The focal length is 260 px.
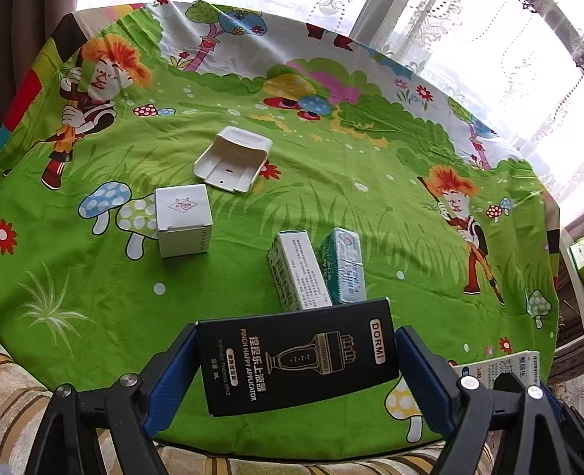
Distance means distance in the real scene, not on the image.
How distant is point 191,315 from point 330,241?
0.13m

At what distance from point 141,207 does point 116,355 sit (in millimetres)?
130

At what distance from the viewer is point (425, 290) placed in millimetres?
259

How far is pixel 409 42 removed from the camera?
0.41 metres

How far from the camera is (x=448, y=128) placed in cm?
45.5

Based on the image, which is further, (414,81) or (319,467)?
(414,81)

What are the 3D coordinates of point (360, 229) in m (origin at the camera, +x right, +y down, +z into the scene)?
(0.074, -0.010, 0.277)

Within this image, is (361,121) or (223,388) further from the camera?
(361,121)

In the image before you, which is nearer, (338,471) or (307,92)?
(338,471)

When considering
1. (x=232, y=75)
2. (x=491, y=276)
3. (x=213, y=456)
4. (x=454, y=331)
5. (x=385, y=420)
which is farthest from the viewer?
(x=232, y=75)

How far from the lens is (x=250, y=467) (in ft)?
0.38

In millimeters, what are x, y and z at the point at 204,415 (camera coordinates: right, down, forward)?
(-59, 116, 137)

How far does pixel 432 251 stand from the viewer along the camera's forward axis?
30.1 centimetres

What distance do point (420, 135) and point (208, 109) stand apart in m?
0.38

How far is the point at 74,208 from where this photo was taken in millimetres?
178

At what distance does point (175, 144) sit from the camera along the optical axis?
0.27 meters

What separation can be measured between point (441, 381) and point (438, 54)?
2.095 feet

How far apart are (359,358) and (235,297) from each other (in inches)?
4.83

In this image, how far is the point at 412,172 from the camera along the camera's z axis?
39.6 centimetres

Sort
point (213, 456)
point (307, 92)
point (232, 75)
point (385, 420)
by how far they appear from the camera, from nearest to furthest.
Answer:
point (213, 456) → point (385, 420) → point (232, 75) → point (307, 92)

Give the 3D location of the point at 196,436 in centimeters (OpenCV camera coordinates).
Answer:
(-6.4, 12.8, 12.6)

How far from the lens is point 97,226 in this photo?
0.583 feet

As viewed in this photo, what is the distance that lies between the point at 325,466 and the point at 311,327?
0.431ft
